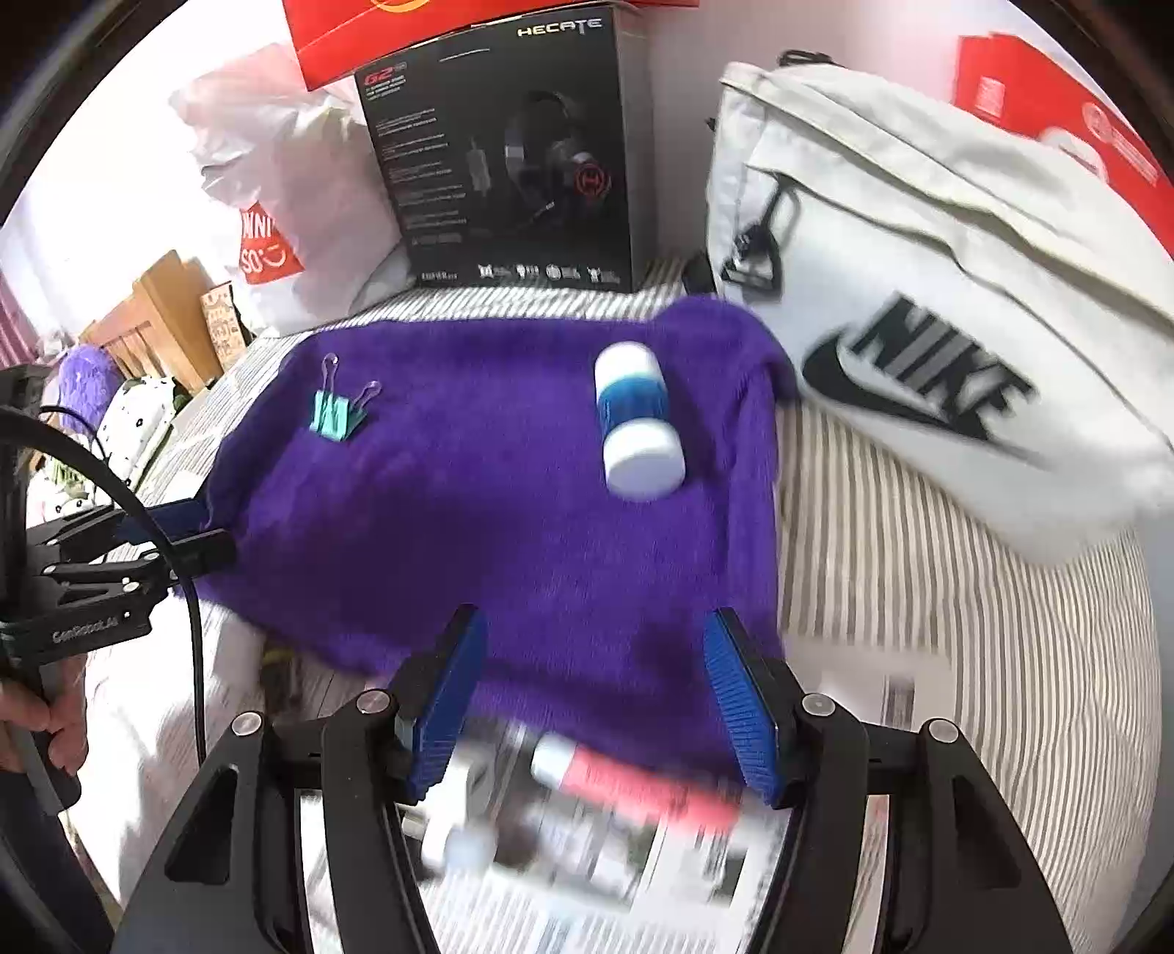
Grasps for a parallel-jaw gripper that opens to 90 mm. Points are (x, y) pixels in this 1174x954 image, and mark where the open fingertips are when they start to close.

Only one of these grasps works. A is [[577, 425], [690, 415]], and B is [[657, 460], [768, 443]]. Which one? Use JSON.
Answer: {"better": "A", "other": "finger_hits_object"}

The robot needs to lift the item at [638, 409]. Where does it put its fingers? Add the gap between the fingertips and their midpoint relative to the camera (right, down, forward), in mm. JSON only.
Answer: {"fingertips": [[580, 434], [690, 420]], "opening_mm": 56, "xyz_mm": [19, -36, 226]}

